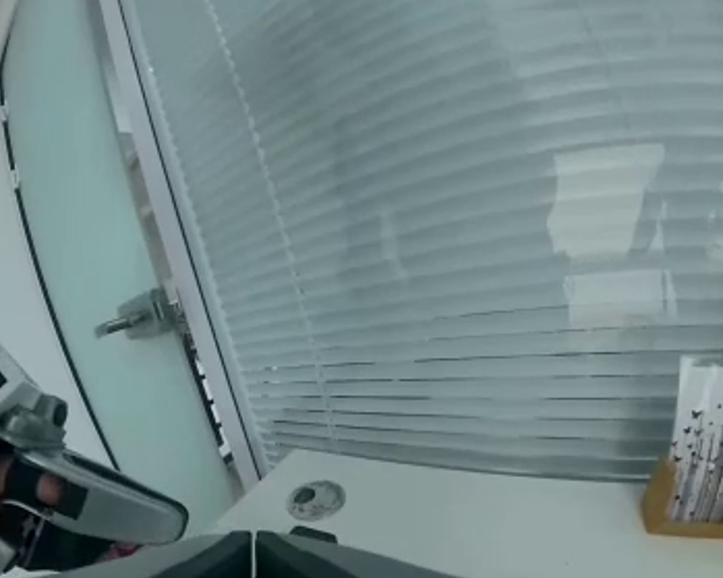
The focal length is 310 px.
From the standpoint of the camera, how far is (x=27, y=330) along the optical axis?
721 millimetres

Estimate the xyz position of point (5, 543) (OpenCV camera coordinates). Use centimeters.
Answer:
(-19.5, 13.8, 6.0)

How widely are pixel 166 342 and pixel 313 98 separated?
0.439 meters

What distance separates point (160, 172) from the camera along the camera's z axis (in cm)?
42.6

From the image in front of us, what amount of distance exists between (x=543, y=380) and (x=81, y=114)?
0.884 meters

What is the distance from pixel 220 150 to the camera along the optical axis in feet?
1.303

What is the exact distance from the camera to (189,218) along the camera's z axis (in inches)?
17.07

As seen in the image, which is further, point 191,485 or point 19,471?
point 191,485

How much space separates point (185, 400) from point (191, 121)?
1.565ft

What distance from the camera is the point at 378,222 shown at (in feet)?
1.134

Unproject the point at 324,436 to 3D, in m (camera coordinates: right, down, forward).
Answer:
(-0.045, 0.207, 0.416)

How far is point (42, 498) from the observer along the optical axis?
0.083m

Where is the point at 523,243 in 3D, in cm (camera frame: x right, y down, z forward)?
(14.7, -4.5, 29.9)

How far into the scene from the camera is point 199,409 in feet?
1.546

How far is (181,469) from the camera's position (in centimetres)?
56.7

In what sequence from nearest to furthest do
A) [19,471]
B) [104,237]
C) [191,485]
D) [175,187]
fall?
[19,471], [175,187], [104,237], [191,485]

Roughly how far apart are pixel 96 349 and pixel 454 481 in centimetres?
91.5

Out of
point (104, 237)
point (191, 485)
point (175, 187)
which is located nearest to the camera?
point (175, 187)

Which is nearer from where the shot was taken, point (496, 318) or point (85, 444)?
point (496, 318)

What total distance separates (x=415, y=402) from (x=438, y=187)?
0.748 ft

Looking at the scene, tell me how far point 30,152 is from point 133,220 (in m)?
0.760

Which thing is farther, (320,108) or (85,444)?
(85,444)

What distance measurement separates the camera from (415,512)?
267 millimetres
